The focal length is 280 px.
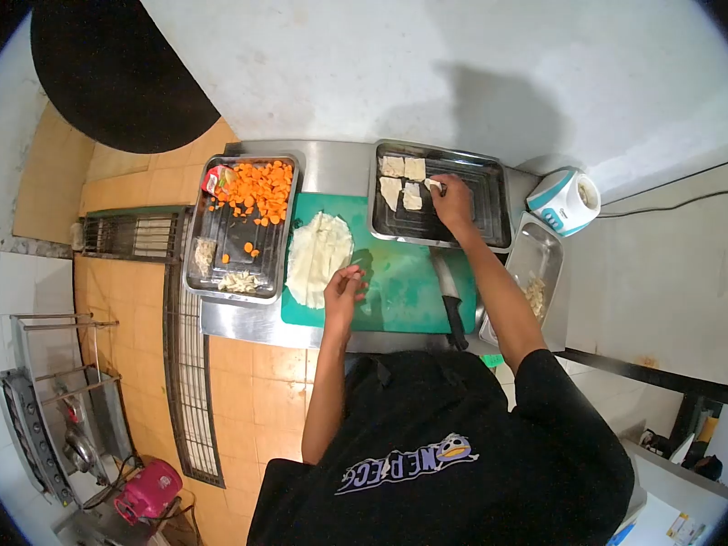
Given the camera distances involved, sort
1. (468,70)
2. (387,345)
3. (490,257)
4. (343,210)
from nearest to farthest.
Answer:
(468,70) < (490,257) < (343,210) < (387,345)

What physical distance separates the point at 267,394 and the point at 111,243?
143.1 cm

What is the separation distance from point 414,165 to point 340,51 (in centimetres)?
34.6

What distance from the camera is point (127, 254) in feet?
4.235

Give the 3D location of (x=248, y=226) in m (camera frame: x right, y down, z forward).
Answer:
(-0.276, -0.111, 0.620)

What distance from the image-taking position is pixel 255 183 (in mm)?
613

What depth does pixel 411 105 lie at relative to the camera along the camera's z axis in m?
0.462

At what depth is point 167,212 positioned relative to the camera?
1.287 meters

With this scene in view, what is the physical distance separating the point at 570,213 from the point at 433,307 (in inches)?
16.48

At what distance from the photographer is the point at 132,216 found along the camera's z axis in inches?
48.55

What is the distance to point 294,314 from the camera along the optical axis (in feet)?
1.953

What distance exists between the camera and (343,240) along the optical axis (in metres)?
0.615

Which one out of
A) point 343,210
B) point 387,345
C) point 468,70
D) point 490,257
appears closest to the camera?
point 468,70

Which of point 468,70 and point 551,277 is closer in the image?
point 468,70

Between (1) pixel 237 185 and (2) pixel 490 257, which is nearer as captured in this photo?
(2) pixel 490 257

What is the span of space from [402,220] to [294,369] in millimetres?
978

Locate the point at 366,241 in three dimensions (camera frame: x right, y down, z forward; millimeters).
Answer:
(4, -68, 616)

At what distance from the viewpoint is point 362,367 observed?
1.881 ft

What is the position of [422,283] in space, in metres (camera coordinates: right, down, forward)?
(0.130, 0.024, 0.608)

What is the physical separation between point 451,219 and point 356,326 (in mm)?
303

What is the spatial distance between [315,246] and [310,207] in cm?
9.3

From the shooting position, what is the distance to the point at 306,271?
0.596 metres

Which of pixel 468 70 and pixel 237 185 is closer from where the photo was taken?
pixel 468 70
